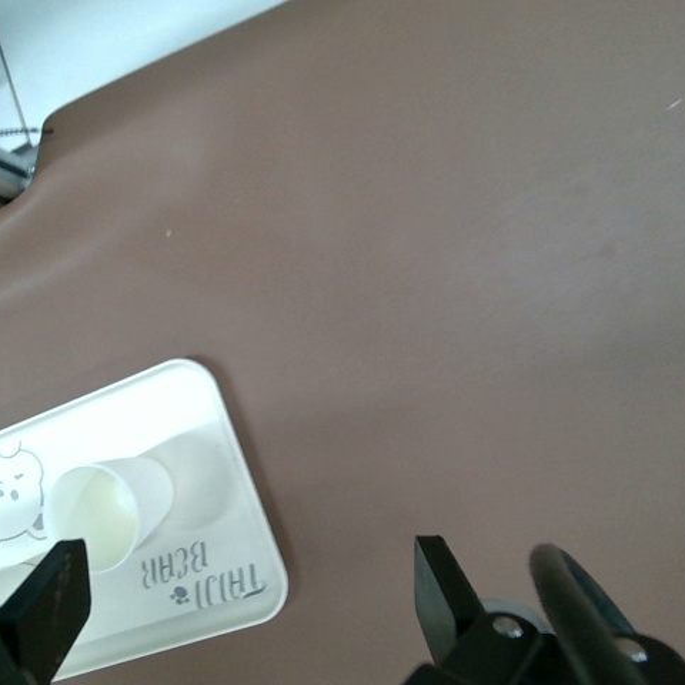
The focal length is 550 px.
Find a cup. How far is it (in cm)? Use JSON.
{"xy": [104, 503], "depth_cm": 44.7}
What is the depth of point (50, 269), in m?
0.486
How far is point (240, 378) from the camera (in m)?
0.448
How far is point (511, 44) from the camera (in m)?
0.401
